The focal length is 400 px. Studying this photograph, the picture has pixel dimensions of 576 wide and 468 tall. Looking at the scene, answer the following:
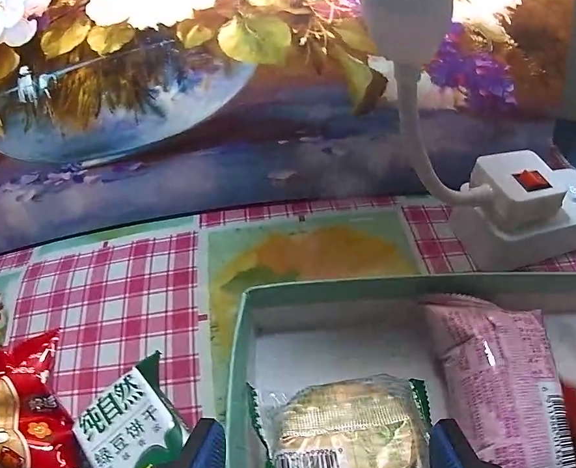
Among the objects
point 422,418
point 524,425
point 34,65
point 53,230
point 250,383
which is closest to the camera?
point 524,425

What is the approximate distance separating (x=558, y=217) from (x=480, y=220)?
0.054 meters

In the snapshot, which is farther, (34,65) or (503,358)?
(34,65)

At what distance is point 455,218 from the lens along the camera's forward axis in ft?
0.742

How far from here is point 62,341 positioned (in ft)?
0.621

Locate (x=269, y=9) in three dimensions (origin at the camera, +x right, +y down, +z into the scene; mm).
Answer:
(-12, -119, 186)

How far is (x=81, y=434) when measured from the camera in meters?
0.132

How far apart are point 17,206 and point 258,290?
18.5 centimetres

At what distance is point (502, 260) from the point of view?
0.655ft

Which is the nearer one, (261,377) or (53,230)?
(261,377)

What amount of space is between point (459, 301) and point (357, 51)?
141mm

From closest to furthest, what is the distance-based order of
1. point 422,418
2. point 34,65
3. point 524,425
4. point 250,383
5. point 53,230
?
point 524,425 < point 422,418 < point 250,383 < point 34,65 < point 53,230

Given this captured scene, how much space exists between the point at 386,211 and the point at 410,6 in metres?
0.146

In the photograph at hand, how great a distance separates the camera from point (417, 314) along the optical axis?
0.177m

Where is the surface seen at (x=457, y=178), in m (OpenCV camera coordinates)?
(0.109, -0.040, 0.246)

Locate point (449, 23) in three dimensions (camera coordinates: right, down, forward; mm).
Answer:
(52, -76, 116)

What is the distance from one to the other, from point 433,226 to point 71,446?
0.228 metres

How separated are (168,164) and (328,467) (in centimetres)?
18.3

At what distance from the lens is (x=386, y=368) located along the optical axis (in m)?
0.168

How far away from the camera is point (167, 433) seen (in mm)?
131

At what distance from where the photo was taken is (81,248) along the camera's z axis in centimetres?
23.6

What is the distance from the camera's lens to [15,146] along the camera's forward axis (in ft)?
0.666

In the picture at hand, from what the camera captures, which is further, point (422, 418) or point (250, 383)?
point (250, 383)
